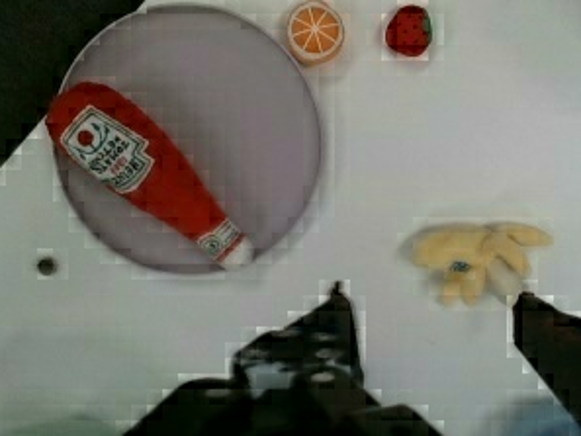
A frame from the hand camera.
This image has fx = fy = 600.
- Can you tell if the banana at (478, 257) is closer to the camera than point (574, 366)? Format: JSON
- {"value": false}
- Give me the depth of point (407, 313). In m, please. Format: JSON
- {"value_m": 0.584}
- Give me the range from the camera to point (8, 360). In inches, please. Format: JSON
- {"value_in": 23.1}
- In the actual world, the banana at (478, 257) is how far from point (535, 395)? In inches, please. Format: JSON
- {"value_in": 5.8}
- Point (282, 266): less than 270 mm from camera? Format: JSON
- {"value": false}
